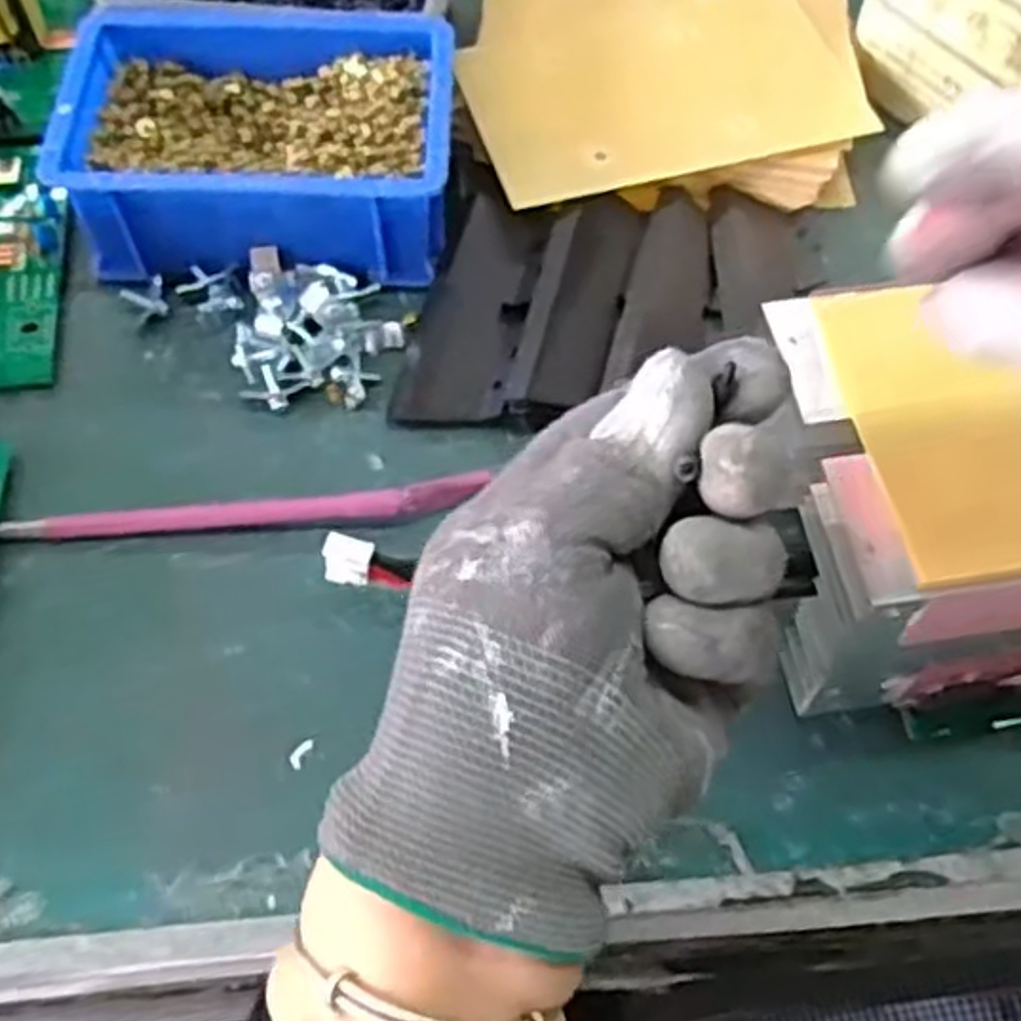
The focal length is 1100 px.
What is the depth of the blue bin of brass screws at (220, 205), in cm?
43.6
